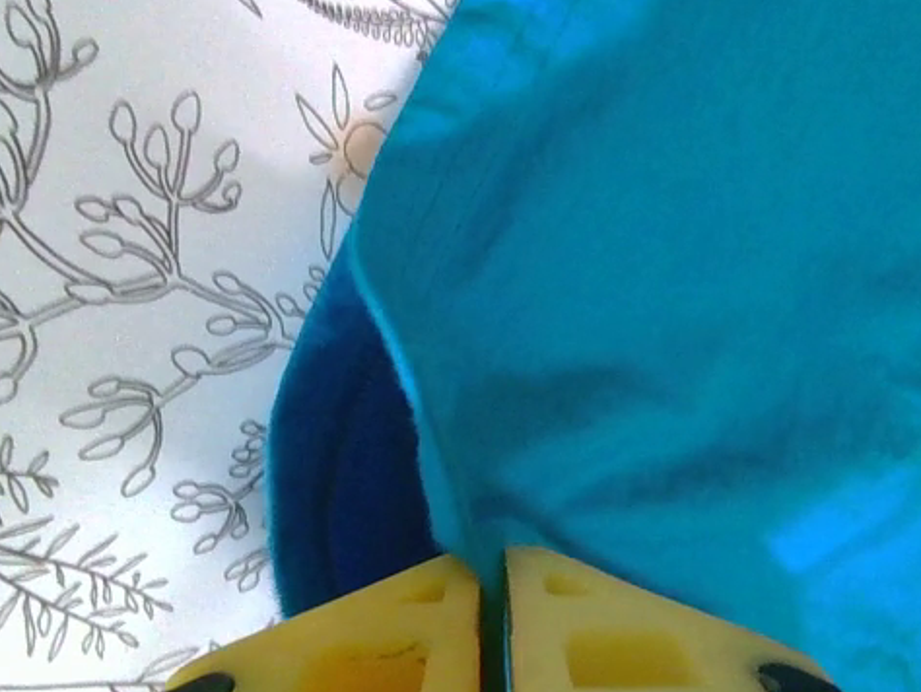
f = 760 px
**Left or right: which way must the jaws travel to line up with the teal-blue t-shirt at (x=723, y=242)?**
right

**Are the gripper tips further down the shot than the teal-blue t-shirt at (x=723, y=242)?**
yes

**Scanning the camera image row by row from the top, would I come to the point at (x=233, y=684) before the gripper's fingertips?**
no

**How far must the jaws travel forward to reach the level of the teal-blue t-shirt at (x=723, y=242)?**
11.6 centimeters

